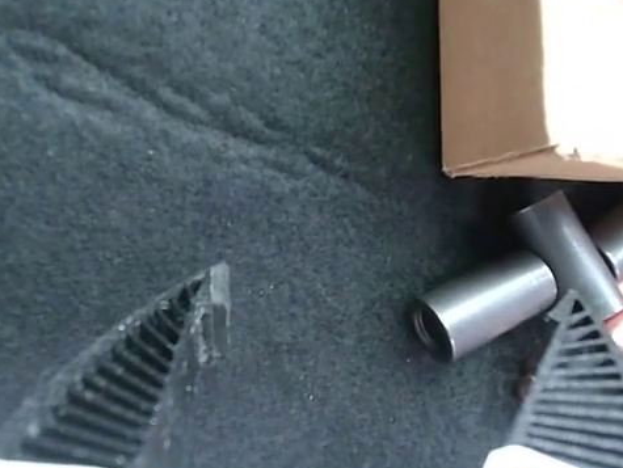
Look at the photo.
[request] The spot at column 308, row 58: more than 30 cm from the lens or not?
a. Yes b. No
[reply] b
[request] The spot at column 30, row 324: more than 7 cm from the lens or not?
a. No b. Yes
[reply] b
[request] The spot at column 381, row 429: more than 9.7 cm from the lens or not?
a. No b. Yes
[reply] b
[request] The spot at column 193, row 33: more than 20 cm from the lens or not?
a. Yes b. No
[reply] b
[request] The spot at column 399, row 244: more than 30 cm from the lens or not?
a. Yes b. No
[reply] b
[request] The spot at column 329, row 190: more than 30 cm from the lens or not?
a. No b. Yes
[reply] a
